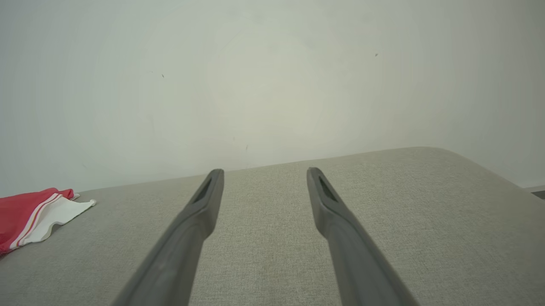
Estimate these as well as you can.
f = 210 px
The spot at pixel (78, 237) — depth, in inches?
13.6
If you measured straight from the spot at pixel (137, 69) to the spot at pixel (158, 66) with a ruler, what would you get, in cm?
6.5
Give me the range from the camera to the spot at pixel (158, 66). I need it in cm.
57.3
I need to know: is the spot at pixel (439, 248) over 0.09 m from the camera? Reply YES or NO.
YES.
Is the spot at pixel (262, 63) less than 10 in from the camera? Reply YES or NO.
NO.
